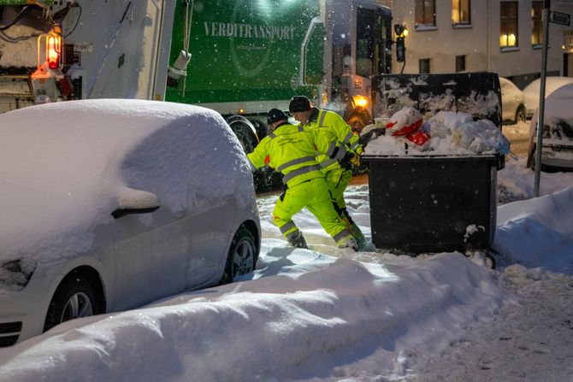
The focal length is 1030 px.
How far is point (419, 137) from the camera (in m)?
9.07
